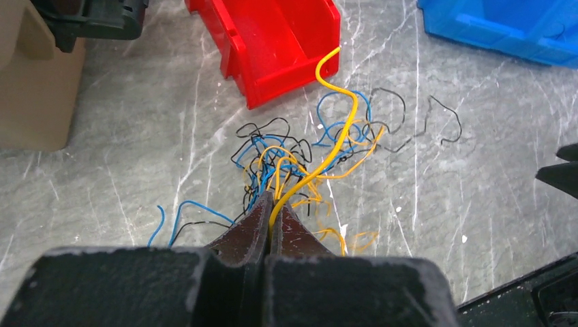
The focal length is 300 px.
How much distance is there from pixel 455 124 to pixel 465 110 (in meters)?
0.035

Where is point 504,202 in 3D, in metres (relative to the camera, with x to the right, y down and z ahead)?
(0.314, 0.054, 0.422)

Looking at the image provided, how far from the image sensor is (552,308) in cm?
39.6

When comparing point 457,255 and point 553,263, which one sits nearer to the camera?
point 457,255

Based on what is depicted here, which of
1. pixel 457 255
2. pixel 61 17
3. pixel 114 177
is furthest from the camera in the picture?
pixel 457 255

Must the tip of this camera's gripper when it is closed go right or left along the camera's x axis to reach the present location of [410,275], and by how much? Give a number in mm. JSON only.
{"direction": "right", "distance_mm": 20}

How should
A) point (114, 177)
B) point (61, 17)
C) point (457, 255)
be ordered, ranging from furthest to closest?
point (457, 255), point (114, 177), point (61, 17)

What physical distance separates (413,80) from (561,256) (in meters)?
0.343

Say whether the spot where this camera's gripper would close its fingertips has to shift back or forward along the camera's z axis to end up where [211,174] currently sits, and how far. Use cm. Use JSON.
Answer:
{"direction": "forward", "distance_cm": 16.1}

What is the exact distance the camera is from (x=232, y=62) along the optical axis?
1.012 ft

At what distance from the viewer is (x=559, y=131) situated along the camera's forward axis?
49.2 centimetres

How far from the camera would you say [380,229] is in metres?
0.355

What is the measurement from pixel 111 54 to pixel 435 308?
36.5 centimetres

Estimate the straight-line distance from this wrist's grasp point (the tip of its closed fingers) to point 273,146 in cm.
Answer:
19.1

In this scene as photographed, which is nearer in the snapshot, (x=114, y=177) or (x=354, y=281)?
(x=354, y=281)

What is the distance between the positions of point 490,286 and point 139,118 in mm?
476

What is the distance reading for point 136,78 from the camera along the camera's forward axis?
30.8 cm

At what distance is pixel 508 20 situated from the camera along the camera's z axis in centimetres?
45.3

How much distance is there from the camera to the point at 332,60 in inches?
13.05

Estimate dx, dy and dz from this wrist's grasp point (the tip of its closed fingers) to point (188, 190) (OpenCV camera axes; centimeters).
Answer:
(-9.6, 0.8, 15.1)

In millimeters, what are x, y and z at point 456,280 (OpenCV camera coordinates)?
(214, 146, 371)

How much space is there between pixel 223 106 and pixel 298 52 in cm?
12.2

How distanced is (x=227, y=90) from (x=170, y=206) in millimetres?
141

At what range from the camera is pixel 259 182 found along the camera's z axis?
321 mm

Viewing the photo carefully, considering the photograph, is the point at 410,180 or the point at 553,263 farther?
the point at 553,263

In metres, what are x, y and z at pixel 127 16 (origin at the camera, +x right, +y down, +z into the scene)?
(-0.092, -0.085, 0.166)

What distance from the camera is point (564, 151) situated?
1.060ft
